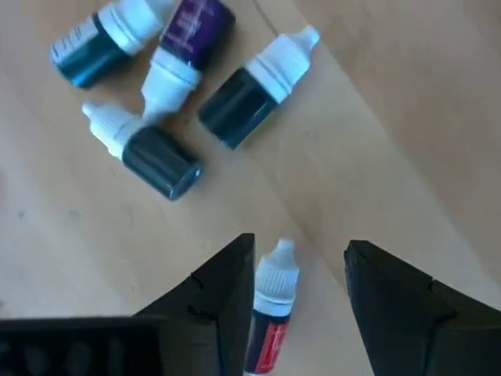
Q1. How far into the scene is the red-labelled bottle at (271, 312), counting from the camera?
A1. 0.121 metres

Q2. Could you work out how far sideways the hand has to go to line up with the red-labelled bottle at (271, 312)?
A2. 0.010 metres left

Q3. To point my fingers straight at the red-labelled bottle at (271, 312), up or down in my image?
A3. down

